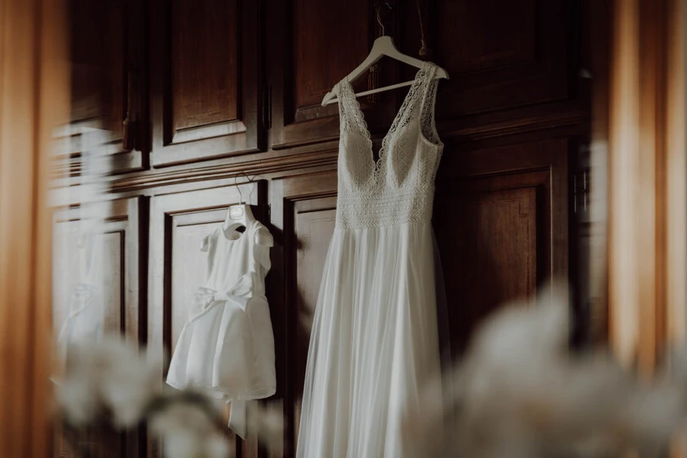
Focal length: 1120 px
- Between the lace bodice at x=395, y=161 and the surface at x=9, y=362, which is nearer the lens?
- The surface at x=9, y=362
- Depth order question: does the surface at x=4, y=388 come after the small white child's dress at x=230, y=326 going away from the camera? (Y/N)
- N
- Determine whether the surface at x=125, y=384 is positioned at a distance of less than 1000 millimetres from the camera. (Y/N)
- N
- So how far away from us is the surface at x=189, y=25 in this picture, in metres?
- 3.450 metres
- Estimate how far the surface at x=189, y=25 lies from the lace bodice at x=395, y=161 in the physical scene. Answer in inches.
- 37.8 inches
